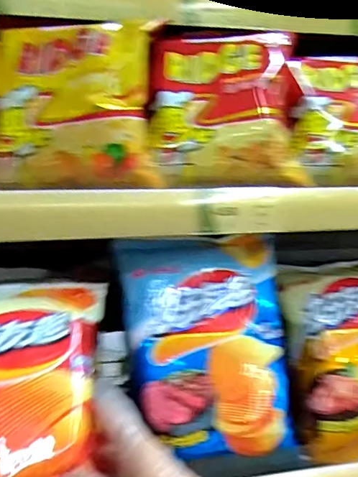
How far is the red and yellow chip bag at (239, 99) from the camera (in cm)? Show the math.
Endpoints: (150, 109), (290, 109)
Real size: about 12.6 cm
Apparent size = 290 - 150 = 140 px
Focal length: about 470 px
Depth = focal length * real size / apparent size = 470 * 12.6 / 140 = 42.3 cm
